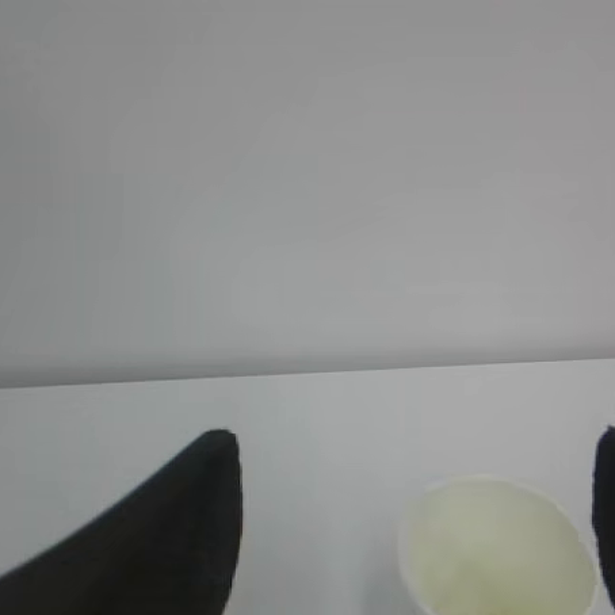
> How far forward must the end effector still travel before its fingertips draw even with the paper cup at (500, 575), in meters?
About 0.184 m, forward only.
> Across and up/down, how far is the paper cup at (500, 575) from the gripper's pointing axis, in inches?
The gripper should go 1.9 in to the right and 7.6 in down.
